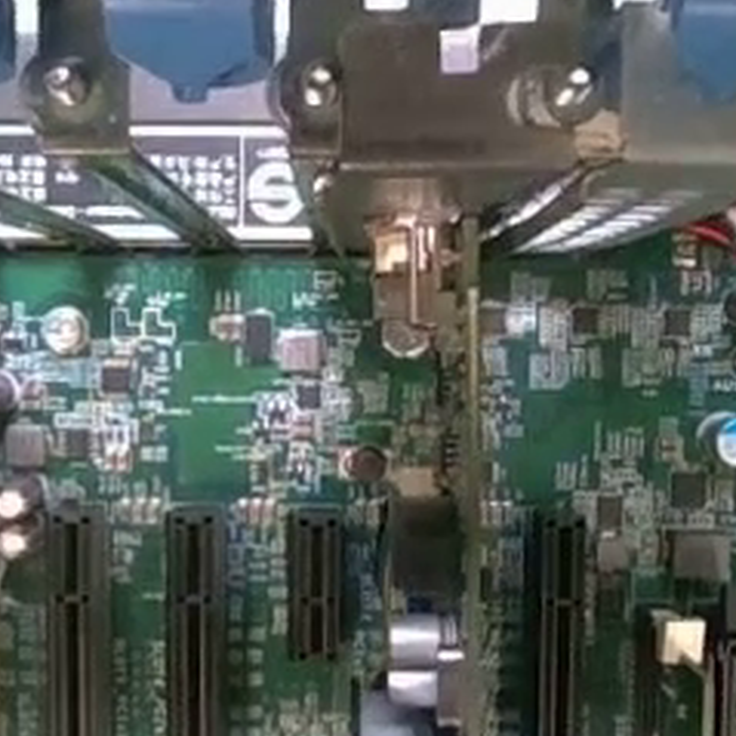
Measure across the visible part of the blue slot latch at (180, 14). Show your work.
True size: about 1.1 cm
Edge pixels: (106, 19), (263, 9)
Apparent size = sqrt((263 - 106)^2 + (19 - 9)^2) = 157 px
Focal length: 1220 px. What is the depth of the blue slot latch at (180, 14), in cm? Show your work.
Distance from the camera = focal length * true size / apparent size = 1220 * 1.1 / 157 = 8.5 cm
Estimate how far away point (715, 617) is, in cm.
20.0
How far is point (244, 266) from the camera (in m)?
0.208
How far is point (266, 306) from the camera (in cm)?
20.9
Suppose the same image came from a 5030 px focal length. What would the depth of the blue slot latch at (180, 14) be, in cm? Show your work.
Distance from the camera = focal length * true size / apparent size = 5030 * 1.1 / 157 = 35.2 cm
